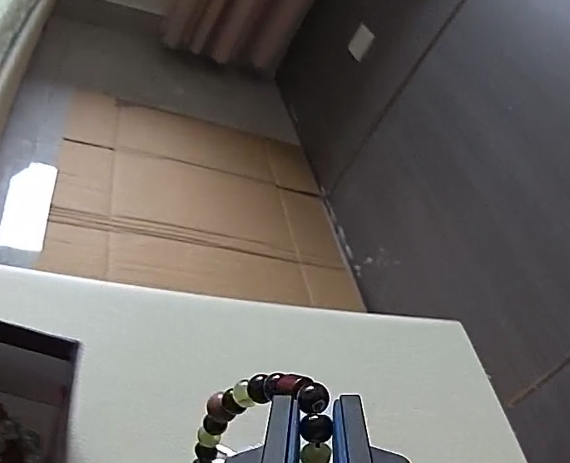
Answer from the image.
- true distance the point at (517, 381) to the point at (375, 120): 72.7 centimetres
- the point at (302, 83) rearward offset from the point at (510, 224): 80.1 centimetres
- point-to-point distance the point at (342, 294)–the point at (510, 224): 42.7 centimetres
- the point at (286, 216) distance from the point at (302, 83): 58.4 centimetres
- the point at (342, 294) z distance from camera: 112.1 centimetres
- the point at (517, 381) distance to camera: 73.6 centimetres
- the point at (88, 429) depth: 22.9 centimetres
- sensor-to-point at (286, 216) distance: 124.4 centimetres
